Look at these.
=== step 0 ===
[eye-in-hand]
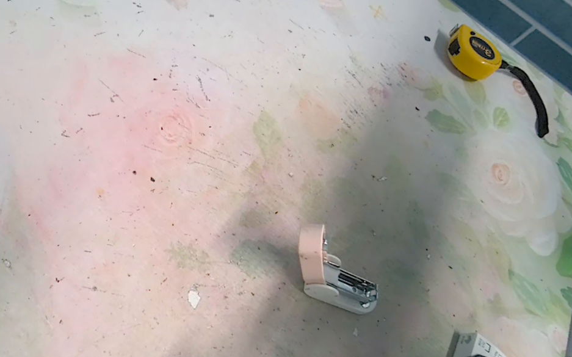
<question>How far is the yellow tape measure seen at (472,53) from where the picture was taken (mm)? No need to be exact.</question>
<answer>556 millimetres.</answer>
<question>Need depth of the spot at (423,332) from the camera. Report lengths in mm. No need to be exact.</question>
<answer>385 millimetres.</answer>
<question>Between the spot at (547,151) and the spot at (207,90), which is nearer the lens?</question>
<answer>The spot at (207,90).</answer>
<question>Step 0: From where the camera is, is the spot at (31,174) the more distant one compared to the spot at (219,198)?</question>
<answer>Nope.</answer>
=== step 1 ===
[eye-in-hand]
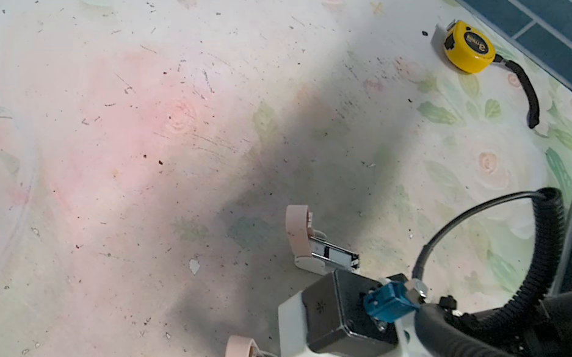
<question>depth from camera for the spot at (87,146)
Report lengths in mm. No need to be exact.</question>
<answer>339 millimetres.</answer>
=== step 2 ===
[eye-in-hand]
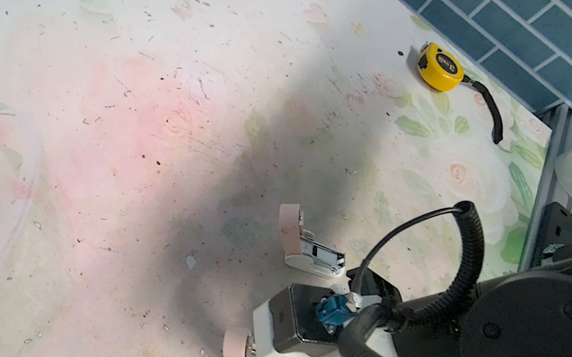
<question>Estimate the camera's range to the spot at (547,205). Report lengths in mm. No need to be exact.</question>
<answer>651 millimetres.</answer>
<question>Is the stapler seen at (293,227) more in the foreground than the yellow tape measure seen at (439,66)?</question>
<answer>Yep.</answer>
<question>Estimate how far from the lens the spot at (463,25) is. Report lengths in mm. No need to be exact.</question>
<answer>779 millimetres.</answer>
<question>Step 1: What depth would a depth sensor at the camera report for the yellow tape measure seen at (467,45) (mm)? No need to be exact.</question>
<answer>598 millimetres.</answer>
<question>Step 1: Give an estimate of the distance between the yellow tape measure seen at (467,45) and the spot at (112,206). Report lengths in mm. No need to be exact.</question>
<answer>480 millimetres.</answer>
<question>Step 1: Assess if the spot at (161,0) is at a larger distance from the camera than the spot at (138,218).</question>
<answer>Yep.</answer>
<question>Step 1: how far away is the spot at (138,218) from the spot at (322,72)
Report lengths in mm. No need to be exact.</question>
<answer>277 millimetres.</answer>
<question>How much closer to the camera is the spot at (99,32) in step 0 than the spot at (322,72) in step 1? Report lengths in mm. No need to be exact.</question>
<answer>146 millimetres.</answer>
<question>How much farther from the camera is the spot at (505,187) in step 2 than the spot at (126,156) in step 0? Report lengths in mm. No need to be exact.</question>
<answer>317 millimetres.</answer>
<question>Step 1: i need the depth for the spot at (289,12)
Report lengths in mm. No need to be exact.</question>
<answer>525 millimetres.</answer>
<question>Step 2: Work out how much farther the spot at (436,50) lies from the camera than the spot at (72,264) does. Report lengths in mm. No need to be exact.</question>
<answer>354 millimetres.</answer>
